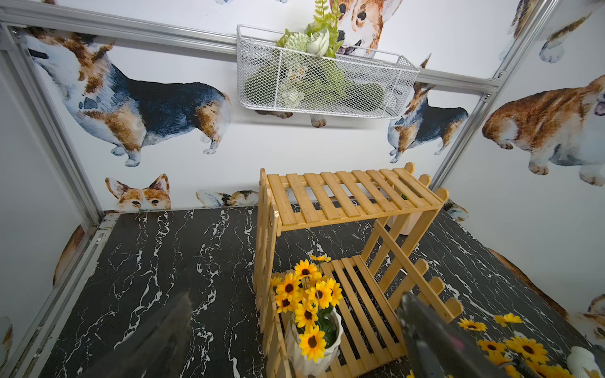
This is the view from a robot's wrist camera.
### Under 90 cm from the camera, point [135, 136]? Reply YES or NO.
YES

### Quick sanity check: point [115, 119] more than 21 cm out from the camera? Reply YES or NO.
YES

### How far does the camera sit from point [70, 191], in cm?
I'd say 49.9 cm.

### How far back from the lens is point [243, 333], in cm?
Point [243, 333] sits about 40.4 cm away.

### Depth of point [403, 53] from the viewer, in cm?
It's 57.5 cm away.

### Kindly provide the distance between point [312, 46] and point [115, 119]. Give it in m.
I get 0.457 m.

